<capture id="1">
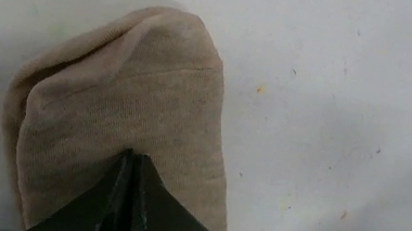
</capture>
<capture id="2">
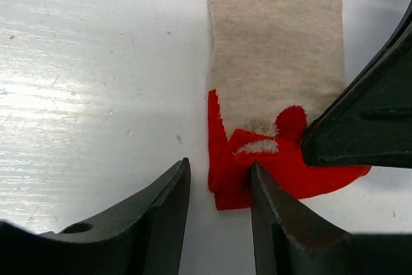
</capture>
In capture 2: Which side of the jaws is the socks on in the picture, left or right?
right
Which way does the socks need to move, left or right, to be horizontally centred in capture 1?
right
